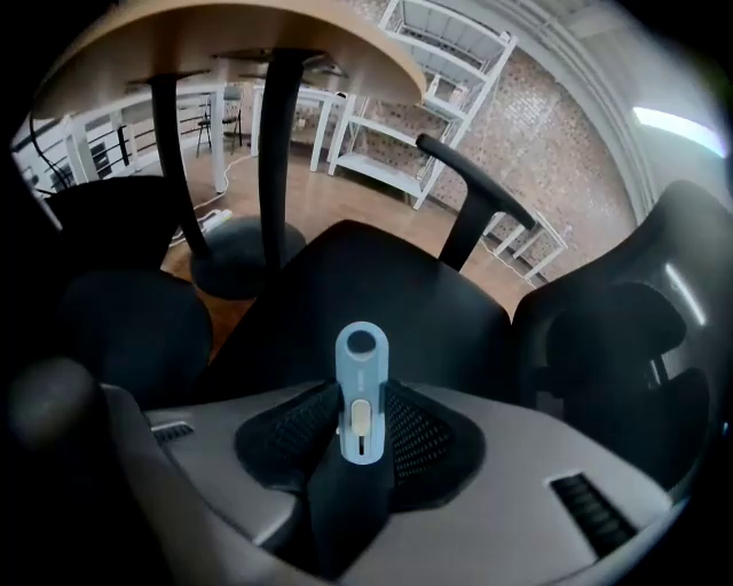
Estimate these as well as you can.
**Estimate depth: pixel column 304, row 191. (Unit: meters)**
The camera is 1.156m from pixel column 304, row 191.

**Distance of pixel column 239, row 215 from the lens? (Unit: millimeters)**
Around 817mm.

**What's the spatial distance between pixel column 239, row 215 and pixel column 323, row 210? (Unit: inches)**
Approximately 20.6in.

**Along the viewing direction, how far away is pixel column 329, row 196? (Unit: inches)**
The camera is 47.8in from pixel column 329, row 196.

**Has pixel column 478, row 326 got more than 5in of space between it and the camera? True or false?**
True

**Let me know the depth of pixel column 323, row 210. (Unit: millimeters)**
It's about 1082mm away.

